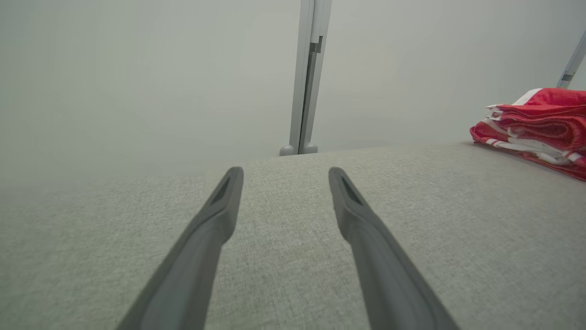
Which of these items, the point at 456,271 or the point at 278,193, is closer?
the point at 456,271

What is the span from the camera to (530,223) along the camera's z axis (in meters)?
0.181

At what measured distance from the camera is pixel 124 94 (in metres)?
0.423

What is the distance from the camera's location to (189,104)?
1.538 feet

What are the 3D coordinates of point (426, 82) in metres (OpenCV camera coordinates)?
(0.388, -0.221, 0.640)

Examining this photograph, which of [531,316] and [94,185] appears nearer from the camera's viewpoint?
[531,316]

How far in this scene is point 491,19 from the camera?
0.604 meters

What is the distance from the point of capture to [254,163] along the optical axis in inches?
10.52

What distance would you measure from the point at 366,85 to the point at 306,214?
50.6 centimetres

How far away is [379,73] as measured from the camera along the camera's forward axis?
58.1 centimetres

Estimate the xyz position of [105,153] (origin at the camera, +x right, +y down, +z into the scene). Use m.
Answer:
(-0.391, -0.010, 0.457)

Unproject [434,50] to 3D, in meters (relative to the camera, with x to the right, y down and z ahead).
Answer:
(0.387, -0.294, 0.599)

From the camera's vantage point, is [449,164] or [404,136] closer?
[449,164]

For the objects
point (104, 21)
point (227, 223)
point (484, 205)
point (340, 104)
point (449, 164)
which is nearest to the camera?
point (227, 223)

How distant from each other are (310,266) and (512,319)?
0.363 ft

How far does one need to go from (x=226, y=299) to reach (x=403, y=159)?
267mm

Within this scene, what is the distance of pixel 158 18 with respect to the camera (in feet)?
1.267

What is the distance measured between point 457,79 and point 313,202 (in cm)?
73.7

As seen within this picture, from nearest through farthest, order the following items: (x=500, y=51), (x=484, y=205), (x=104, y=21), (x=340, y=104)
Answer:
(x=484, y=205), (x=104, y=21), (x=340, y=104), (x=500, y=51)

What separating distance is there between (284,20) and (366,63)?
23.0 centimetres

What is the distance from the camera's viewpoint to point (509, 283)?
0.427ft

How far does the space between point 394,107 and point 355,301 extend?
2.079ft

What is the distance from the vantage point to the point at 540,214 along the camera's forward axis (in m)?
0.195
